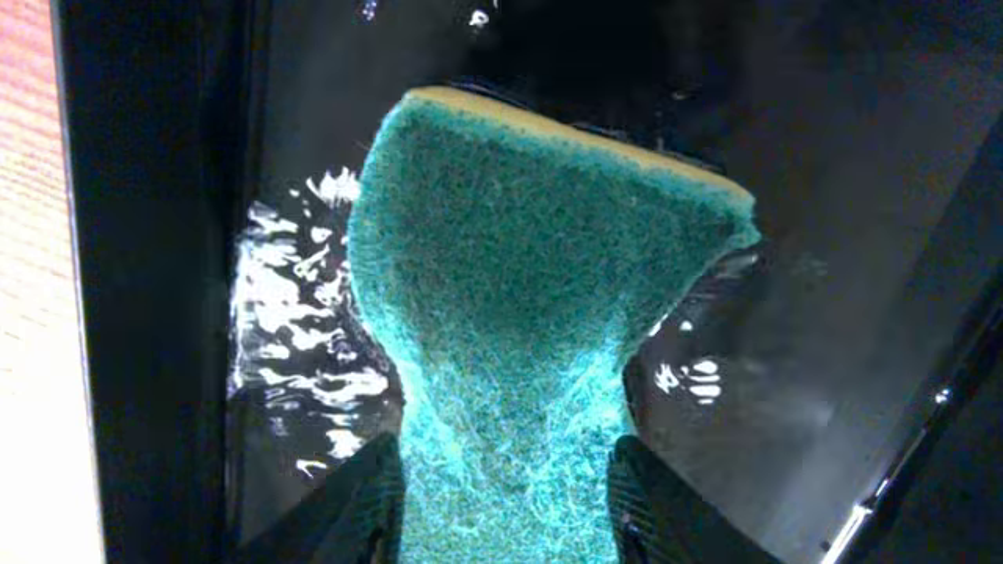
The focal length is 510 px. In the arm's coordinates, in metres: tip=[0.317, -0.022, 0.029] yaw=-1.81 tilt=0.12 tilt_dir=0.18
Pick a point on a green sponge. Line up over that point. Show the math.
Green sponge: at (533, 314)
Where the gripper would land: (500, 444)
Gap right in the image ≈ 0.005 m
Gap up in the image ≈ 0.028 m
Image right, in the arm's axes = (cos(yaw), sin(yaw)) = (cos(-1.81), sin(-1.81)) = (-0.237, -0.972)
Image up, in the arm's axes = (-sin(yaw), cos(yaw)) = (0.972, -0.237)
Move = gap right * image right + gap up * image up = 0.005 * (-0.237, -0.972) + 0.028 * (0.972, -0.237) = (0.026, -0.011) m
Goal = tip + move = (0.317, -0.022) + (0.026, -0.011) = (0.343, -0.033) m
Length of the move = sqrt(0.026^2 + (-0.011)^2) = 0.028 m
Lined up to begin with (within 0.02 m)? 0.028 >= 0.02, so no
